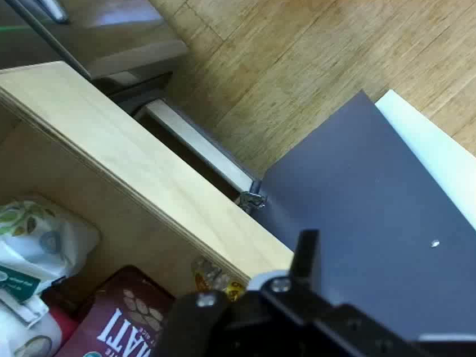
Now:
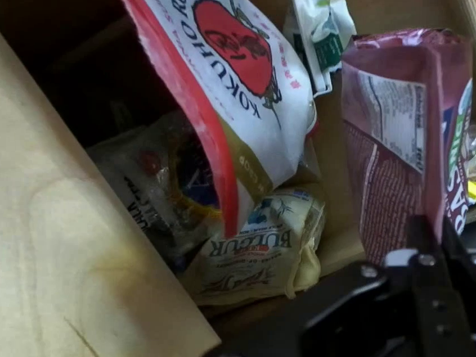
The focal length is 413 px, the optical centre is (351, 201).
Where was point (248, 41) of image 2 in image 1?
out of view
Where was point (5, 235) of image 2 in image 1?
out of view
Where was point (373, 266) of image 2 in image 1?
on the gripper
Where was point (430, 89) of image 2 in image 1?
out of view
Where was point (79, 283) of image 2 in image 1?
out of view
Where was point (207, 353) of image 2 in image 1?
on the gripper
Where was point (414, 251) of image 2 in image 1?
on the gripper
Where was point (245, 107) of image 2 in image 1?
out of view
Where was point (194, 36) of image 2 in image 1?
out of view
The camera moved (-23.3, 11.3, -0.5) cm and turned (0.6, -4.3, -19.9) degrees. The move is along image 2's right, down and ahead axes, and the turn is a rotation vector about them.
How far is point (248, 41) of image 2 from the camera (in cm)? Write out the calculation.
In image 1: out of view, so can't triangulate
Depth by eye ≈ 31.3 cm
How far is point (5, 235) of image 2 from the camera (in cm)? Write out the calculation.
In image 1: out of view, so can't triangulate
Depth by eye ≈ 17.2 cm
